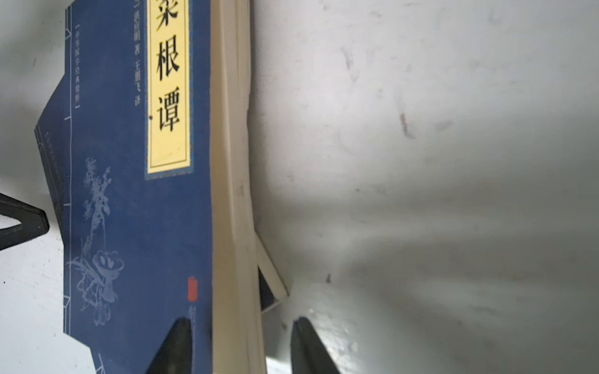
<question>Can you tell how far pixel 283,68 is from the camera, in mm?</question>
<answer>133 mm</answer>
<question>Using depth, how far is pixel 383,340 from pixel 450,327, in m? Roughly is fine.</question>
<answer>0.02 m</answer>
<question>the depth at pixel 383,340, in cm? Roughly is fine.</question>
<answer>12 cm</answer>
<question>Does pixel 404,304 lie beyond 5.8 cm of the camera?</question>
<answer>Yes</answer>
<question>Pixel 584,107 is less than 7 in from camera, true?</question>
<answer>Yes</answer>
